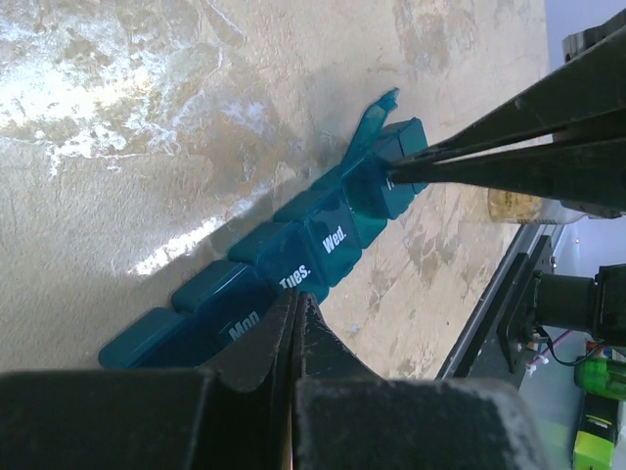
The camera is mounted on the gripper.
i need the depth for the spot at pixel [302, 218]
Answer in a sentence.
The depth is 0.158 meters.
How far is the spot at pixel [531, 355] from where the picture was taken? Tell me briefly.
Roughly 0.473 meters from the viewpoint.
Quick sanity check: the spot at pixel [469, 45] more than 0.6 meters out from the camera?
no
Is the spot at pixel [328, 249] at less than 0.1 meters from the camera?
no
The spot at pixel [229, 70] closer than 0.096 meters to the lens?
no
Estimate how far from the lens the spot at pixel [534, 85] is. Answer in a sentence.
The camera is 0.132 meters from the spot at pixel [534, 85].
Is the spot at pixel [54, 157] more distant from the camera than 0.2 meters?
no
